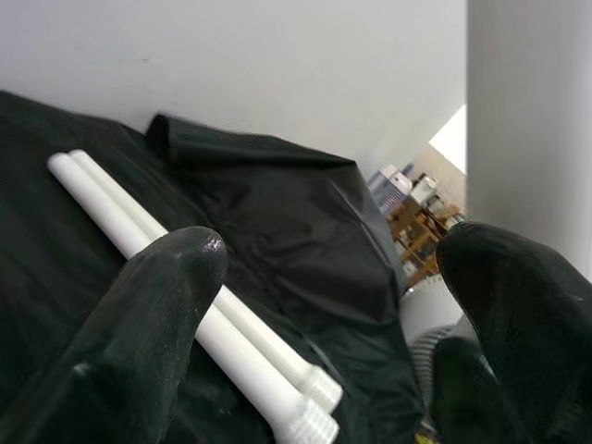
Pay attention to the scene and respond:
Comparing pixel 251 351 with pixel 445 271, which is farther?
pixel 251 351

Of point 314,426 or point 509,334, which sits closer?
point 509,334

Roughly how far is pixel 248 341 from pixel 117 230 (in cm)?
21.6

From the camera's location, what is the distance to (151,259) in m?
0.076

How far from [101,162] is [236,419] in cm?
44.9

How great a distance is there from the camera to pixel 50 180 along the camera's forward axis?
0.484 m

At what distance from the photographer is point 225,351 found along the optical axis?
14.97 inches

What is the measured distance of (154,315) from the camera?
6.3 cm

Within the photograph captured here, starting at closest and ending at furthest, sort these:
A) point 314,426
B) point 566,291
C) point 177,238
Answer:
1. point 566,291
2. point 177,238
3. point 314,426

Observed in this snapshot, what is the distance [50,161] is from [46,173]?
2.1 centimetres

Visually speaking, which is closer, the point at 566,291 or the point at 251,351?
the point at 566,291

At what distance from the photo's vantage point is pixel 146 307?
0.063 m

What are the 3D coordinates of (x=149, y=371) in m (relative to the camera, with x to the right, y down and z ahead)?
(-0.025, 0.025, 0.061)

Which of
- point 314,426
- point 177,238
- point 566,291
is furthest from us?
point 314,426

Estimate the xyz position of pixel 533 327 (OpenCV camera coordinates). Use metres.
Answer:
(0.042, 0.020, 0.067)

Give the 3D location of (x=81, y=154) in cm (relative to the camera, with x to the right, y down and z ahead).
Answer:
(-31.2, -9.3, 53.6)

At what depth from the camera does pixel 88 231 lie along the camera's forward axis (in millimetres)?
454

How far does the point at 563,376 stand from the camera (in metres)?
0.060

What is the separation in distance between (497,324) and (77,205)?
1.704 ft

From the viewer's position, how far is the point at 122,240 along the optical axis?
0.460 meters

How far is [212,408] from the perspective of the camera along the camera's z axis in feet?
1.174
